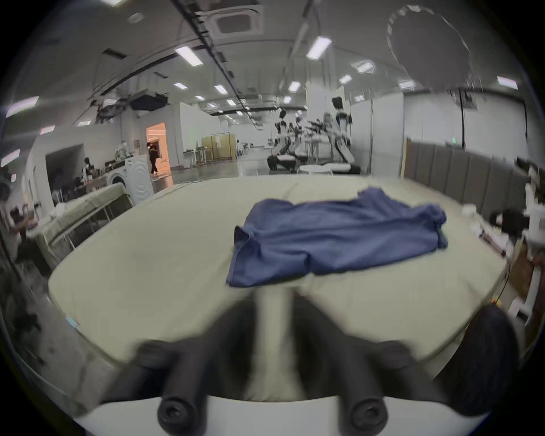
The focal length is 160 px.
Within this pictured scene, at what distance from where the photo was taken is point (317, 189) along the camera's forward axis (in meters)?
0.748

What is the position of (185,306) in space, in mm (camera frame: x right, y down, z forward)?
(-139, 141, 207)

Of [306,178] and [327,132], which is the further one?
[327,132]

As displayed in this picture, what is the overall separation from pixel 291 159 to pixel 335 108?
173.5 cm

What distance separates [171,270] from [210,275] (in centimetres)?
9.6

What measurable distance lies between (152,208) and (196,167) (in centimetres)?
659.9

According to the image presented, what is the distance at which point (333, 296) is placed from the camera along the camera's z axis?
21.5 cm

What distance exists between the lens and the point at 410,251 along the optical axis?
269 mm

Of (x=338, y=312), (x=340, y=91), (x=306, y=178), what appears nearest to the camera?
(x=338, y=312)

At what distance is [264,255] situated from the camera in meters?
0.288

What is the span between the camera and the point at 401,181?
949mm

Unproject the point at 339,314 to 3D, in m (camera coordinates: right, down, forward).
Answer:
(0.093, 0.133, 0.186)

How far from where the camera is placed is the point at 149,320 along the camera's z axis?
0.171m

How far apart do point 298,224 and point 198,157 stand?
7819 mm

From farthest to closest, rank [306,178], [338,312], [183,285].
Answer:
[306,178] > [183,285] > [338,312]

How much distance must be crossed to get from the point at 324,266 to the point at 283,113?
13.641 feet

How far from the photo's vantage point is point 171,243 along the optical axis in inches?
14.91

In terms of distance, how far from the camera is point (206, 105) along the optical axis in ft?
21.321

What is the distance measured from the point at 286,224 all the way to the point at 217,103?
8.904m

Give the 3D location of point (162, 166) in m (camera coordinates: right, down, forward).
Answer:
(-5.209, -2.464, 6.197)

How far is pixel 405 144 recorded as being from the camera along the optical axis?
3.276ft

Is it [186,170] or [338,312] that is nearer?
[338,312]

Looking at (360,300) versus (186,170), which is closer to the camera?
(360,300)
